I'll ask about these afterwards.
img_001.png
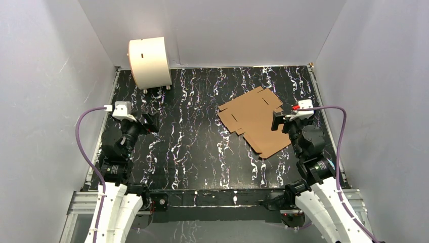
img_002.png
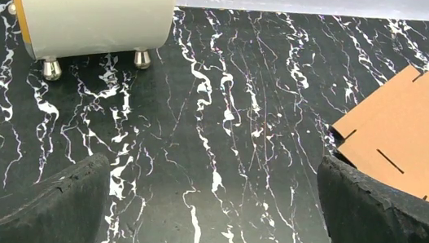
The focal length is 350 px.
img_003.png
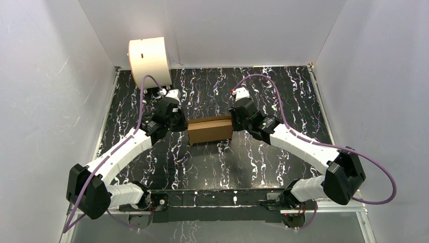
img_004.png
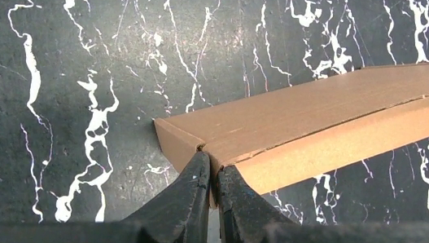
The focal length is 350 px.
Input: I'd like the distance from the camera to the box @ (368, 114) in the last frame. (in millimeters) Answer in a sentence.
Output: The depth is 173mm.
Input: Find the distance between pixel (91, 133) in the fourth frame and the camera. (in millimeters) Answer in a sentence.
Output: Pixel (91, 133) in the fourth frame sits about 265mm away.
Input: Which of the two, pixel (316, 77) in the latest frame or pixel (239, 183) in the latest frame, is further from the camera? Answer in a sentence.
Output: The more distant is pixel (316, 77) in the latest frame.
